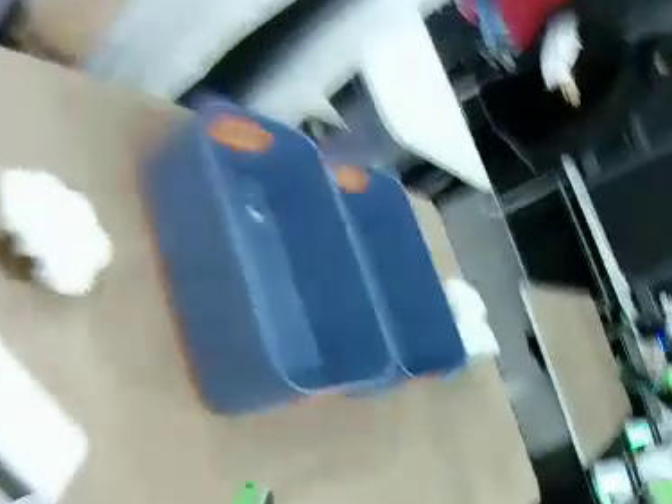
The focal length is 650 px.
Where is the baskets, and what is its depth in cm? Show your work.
Pixel: (280, 282)
Edges: (266, 117), (335, 392)
Span in the image = sqrt((335 - 266)**2 + (392 - 117)**2) = 284 px
Actual span ~ 29.5 cm
Distance = focal length * actual span / span in the image = 650 * 29.5 / 284 = 67.5 cm
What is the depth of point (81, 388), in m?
0.424
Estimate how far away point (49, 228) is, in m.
0.403
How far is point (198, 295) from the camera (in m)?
0.521
